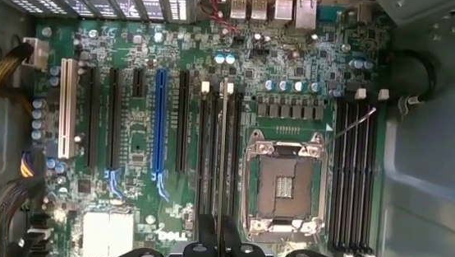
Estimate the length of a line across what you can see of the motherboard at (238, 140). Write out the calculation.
Real size ~ 31.1 cm
Opposite edges: (41, 151), (384, 133)
Apparent size = sqrt((384 - 41)**2 + (151 - 133)**2) = 343 px
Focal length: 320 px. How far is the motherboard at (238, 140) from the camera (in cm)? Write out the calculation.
Distance = focal length * real size / apparent size = 320 * 31.1 / 343 = 29.0 cm
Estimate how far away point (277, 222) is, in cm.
29.4
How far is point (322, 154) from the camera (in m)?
0.294
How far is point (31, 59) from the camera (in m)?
0.265
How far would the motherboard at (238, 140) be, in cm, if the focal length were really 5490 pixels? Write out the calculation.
Distance = focal length * real size / apparent size = 5490 * 31.1 / 343 = 497.8 cm
